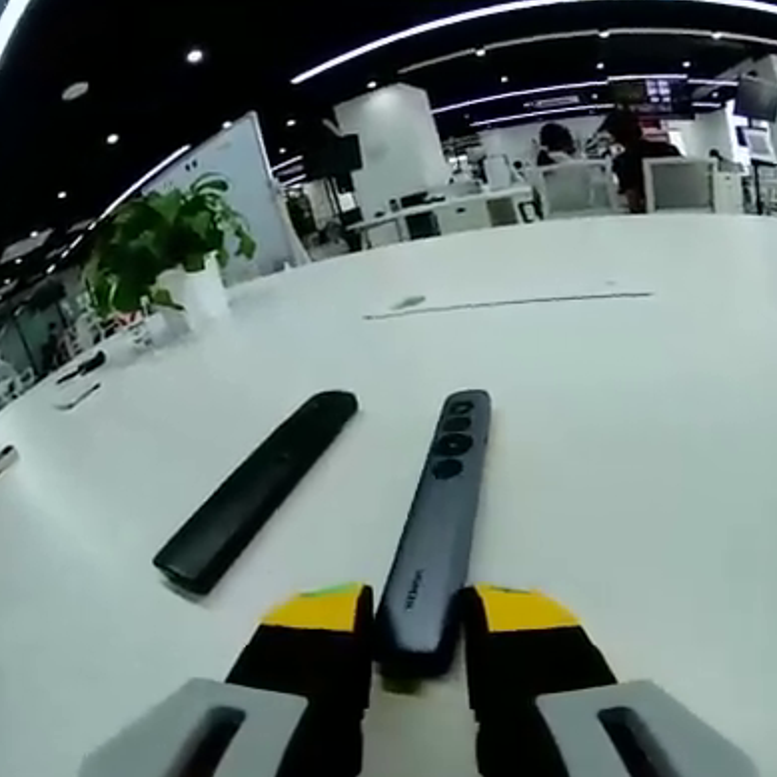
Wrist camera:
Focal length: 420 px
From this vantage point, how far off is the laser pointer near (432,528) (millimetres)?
The laser pointer near (432,528) sits about 139 mm away.

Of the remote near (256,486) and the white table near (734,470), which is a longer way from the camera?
The remote is further.

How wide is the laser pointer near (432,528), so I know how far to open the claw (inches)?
Looks like 0.9 in.

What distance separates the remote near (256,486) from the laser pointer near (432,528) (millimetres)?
It's about 93 mm.

